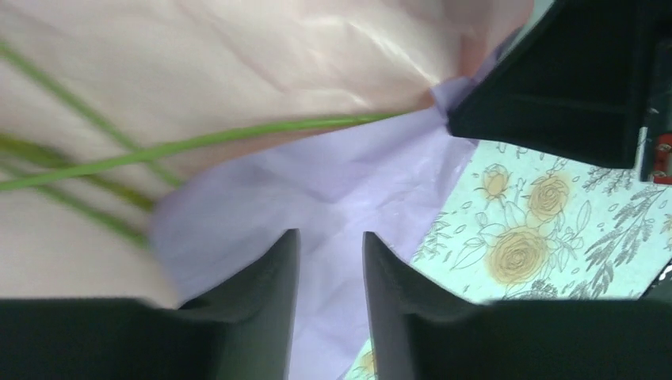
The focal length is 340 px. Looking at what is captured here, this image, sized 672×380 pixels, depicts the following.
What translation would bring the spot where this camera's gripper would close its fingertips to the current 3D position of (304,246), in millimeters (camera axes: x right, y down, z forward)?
(-16, 11, 41)

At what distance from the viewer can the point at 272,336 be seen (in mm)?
80

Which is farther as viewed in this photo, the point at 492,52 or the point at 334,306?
the point at 334,306

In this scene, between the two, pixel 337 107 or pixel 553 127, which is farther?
pixel 337 107

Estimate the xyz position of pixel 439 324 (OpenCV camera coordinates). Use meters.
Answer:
(0.013, 0.016, 0.042)

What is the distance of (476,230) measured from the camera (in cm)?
20.7

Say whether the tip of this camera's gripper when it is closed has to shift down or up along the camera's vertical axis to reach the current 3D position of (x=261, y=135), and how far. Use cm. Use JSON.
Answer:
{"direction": "up", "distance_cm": 4.8}

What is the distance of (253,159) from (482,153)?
126 millimetres

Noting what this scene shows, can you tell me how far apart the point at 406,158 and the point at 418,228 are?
4.3 cm

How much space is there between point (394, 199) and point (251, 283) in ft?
0.40

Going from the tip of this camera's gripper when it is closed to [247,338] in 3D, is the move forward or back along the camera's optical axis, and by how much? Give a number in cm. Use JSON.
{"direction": "back", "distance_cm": 9.0}

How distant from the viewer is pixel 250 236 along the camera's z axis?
18.3 cm

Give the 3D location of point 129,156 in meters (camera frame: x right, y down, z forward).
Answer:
(-0.102, -0.018, 0.166)

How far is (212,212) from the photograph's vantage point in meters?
0.18

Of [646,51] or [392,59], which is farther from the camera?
[392,59]

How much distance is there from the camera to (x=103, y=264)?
7.05 inches

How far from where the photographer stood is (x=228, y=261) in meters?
0.18

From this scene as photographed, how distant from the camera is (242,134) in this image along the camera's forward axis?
171 mm

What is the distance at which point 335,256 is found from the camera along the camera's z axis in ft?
0.64

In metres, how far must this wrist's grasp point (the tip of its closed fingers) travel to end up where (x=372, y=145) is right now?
0.06

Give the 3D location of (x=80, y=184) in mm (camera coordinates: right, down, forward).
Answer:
(-127, -4, 167)

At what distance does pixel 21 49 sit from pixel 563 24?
0.22m

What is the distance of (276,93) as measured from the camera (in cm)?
16.8

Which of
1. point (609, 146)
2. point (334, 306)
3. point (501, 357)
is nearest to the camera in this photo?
point (501, 357)

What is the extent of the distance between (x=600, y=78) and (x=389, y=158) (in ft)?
0.31

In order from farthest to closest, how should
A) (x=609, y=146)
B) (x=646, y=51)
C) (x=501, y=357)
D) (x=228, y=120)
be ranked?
(x=228, y=120), (x=609, y=146), (x=646, y=51), (x=501, y=357)

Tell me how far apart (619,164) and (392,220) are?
0.10 metres
